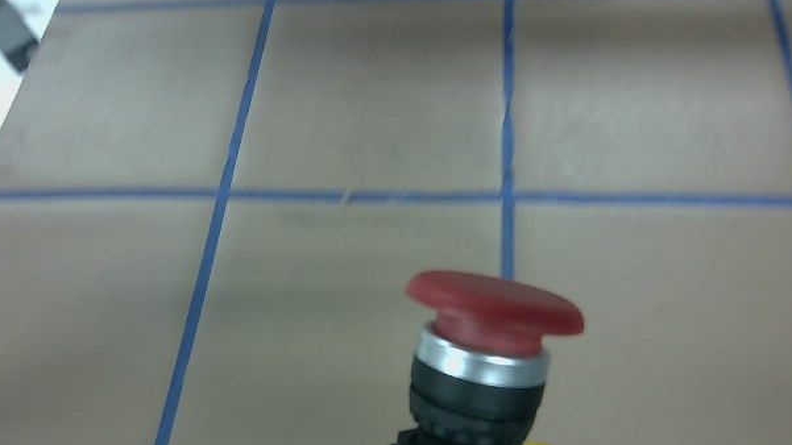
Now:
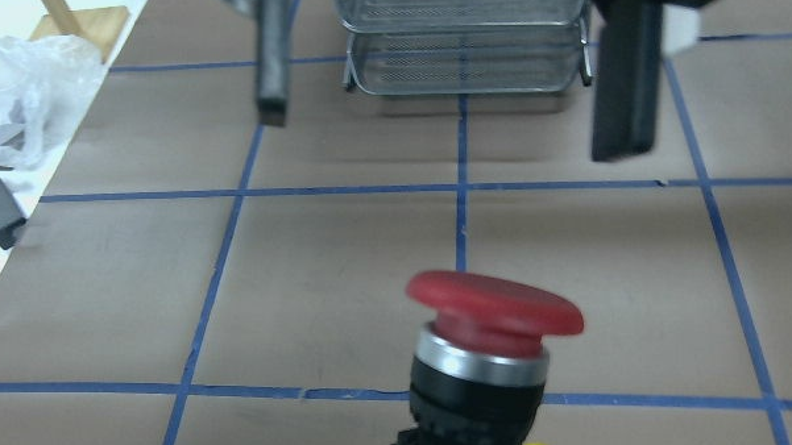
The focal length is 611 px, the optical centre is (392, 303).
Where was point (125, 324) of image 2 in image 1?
[158, 133]
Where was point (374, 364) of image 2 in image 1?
[420, 167]
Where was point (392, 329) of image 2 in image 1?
[436, 134]
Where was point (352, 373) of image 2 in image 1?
[397, 176]
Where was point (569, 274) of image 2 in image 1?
[623, 79]
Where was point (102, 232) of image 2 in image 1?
[124, 44]
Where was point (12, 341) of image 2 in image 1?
[42, 152]
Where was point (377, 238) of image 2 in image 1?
[418, 46]
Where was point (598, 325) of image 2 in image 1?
[653, 128]
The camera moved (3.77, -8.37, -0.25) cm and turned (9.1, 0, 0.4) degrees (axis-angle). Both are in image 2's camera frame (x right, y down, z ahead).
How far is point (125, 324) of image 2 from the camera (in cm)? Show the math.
Match in image 1: (158, 133)
Lens distortion: small
With the camera's turn undone = (158, 133) rotated by (-9.1, 0, -0.4) degrees = (164, 236)
Parallax in y = 236 − 324 = -88 px
Pixels from centre = 236 − 303 = -67 px
Depth = (focal length × move down − pixels from centre × move ahead) / parallax = (611 × (-8.37) − (-67) × (-0.25)) / (-88) = (-5114.07 − 16.75) / (-88) = -5130.82 / (-88) = 58.3 cm
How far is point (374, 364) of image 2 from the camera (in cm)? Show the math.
Match in image 1: (420, 167)
Lens distortion: small
With the camera's turn undone = (420, 167) rotated by (-9.1, 0, -0.4) degrees = (419, 266)
Parallax in y = 266 − 364 = -98 px
Pixels from centre = 266 − 303 = -37 px
Depth = (focal length × move down − pixels from centre × move ahead) / parallax = (611 × (-8.37) − (-37) × (-0.25)) / (-98) = (-5114.07 − 9.25) / (-98) = -5123.32 / (-98) = 52.3 cm
